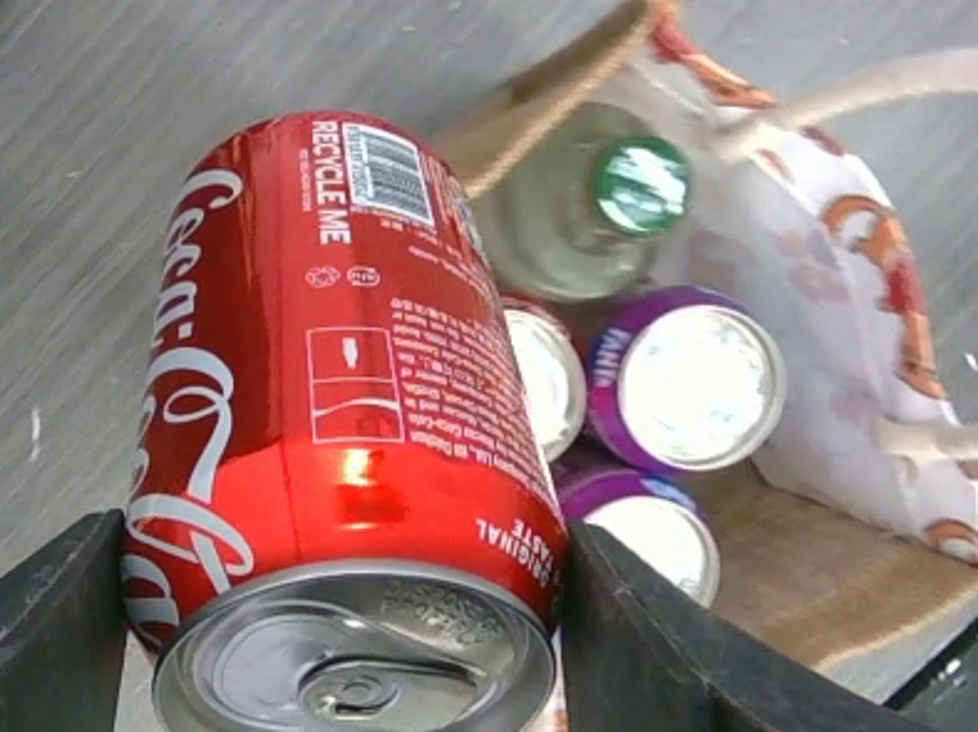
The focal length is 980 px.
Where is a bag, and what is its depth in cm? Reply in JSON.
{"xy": [852, 529], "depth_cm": 34.8}
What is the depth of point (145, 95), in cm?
40.7
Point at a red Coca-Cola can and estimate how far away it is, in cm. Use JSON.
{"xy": [343, 559], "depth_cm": 11.5}
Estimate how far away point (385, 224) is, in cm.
15.5
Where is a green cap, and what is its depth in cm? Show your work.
Position in the image: (641, 174)
Endpoints: (642, 137), (642, 234)
Size in pixels = 234 - 137 = 97 px
Actual size ≈ 2.5 cm
Distance from the camera = focal length × actual size / size in pixels = 980 × 2.5 / 97 = 25.3 cm
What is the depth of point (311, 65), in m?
0.408
